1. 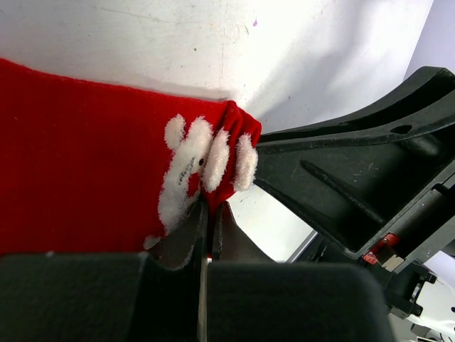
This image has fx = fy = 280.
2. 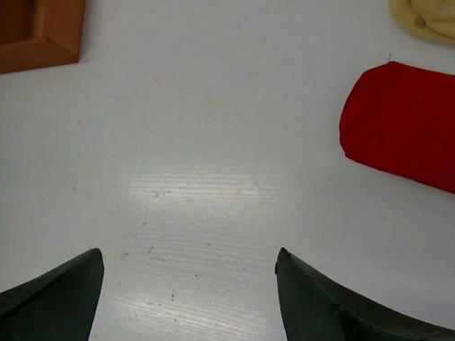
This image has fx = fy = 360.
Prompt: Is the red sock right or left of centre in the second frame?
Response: right

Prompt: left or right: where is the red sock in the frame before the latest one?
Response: left

